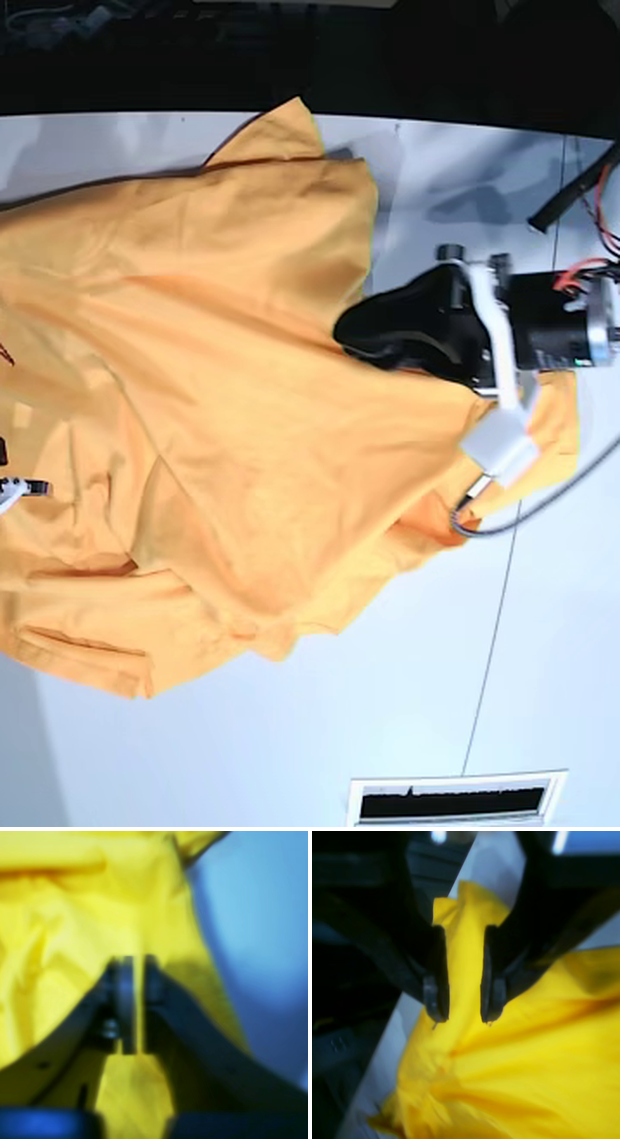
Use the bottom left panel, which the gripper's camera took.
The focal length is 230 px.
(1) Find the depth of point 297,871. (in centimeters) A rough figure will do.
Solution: approximately 15 centimeters
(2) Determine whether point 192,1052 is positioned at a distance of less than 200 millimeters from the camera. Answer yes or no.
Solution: yes
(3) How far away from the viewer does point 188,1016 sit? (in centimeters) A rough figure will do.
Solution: approximately 8 centimeters
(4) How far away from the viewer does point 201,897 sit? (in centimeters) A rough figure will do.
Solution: approximately 15 centimeters
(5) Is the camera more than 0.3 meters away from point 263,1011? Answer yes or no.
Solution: no
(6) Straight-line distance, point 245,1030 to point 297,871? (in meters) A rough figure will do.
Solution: approximately 0.11 meters
